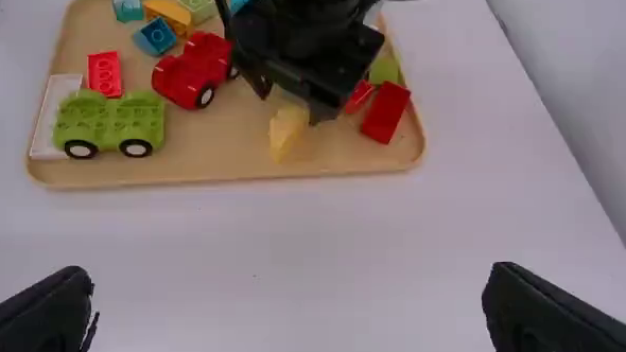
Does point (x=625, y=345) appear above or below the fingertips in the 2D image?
Below
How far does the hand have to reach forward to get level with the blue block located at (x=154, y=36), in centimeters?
Roughly 39.1 centimeters
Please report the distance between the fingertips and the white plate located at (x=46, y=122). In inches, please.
Roughly 14.9 inches
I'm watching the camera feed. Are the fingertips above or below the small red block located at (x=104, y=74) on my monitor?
Below
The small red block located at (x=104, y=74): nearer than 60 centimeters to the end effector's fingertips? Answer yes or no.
Yes
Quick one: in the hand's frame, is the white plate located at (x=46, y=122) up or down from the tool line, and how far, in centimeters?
Down: 8.8 centimeters
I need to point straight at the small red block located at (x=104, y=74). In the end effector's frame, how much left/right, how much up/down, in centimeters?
Left: 19.3 centimeters / down: 5.9 centimeters
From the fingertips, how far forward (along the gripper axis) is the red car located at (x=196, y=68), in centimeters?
Roughly 34.2 centimeters
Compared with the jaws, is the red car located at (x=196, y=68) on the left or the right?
Left
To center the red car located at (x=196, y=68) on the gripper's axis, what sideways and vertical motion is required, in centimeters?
Left: 9.5 centimeters / down: 5.1 centimeters
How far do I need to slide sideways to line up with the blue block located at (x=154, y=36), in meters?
Left: 0.150 meters
